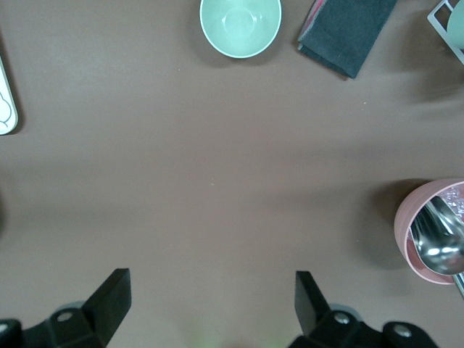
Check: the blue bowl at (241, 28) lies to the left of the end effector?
No

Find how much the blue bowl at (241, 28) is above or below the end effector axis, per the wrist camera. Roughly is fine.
264 millimetres up

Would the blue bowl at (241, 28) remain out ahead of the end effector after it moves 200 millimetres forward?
Yes

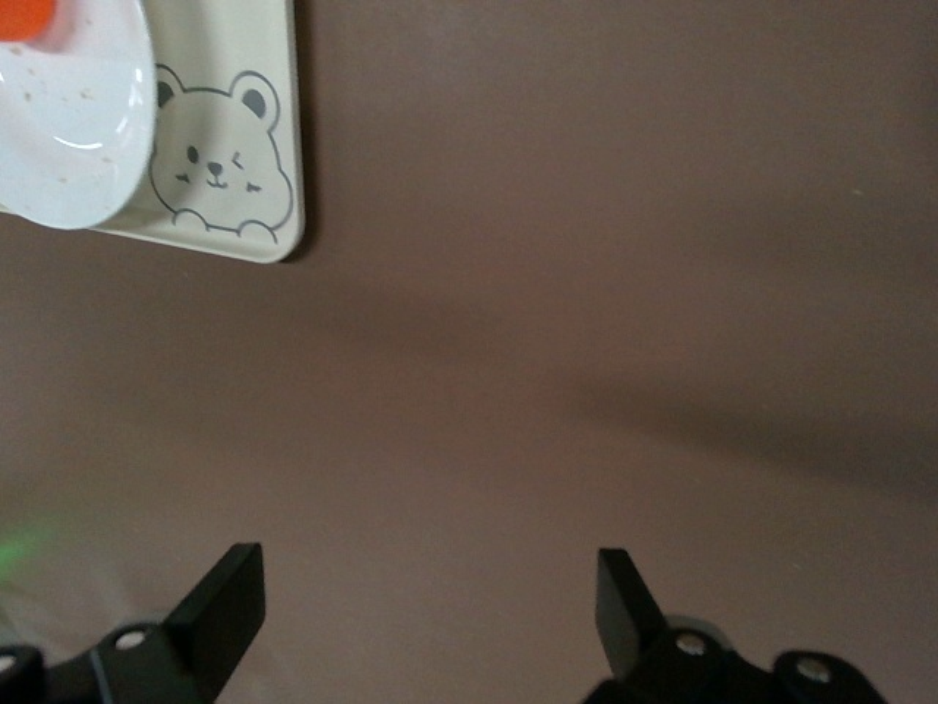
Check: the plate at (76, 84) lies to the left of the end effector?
Yes

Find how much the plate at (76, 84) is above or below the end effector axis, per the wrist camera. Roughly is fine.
214 millimetres up

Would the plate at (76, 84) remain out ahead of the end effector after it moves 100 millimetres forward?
Yes

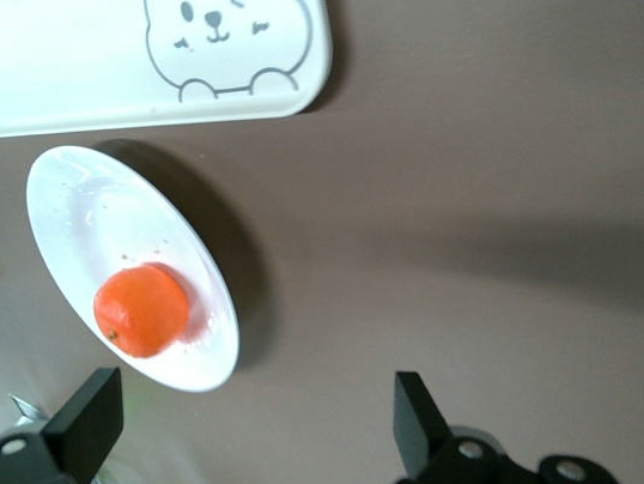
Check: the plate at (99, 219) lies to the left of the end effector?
Yes

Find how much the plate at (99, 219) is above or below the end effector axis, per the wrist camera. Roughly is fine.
26 millimetres up

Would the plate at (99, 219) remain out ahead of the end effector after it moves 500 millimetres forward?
No

